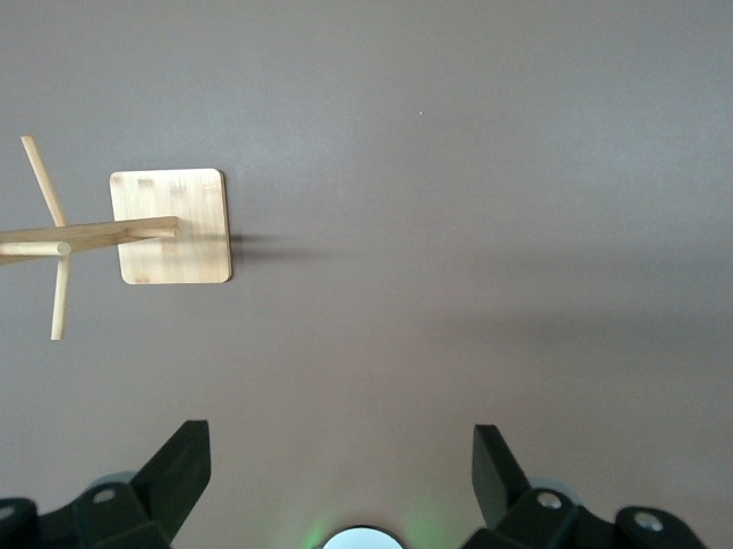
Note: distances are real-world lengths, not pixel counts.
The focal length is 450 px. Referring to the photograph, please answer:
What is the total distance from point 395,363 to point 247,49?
479mm

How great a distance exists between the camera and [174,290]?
2.157 ft

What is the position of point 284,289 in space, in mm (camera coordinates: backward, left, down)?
(-648, 117, 22)

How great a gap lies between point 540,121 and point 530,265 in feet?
0.628

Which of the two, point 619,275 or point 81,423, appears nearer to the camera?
point 619,275

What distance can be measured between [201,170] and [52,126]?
224 mm

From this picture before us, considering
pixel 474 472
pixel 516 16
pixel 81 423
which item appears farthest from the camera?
pixel 81 423

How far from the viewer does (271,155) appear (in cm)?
61.8

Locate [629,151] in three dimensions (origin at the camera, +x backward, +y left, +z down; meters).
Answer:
(-0.589, -0.349, -0.163)

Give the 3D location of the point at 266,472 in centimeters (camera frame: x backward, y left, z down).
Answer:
(-69.8, 15.7, 31.1)

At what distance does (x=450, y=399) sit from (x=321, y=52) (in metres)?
0.516

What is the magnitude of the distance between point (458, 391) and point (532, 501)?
57.3 centimetres

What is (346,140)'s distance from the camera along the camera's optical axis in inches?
23.99

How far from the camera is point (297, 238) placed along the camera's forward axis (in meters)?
0.635

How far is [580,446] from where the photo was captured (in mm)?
660

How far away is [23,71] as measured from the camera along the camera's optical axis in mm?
619

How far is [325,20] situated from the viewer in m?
0.586

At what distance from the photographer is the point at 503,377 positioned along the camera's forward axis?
2.131 feet

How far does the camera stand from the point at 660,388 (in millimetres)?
639

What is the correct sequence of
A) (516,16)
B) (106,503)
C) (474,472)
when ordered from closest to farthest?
(106,503) < (474,472) < (516,16)

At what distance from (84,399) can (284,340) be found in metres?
0.337

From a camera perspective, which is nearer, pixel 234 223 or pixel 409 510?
pixel 234 223

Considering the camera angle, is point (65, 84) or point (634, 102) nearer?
point (634, 102)
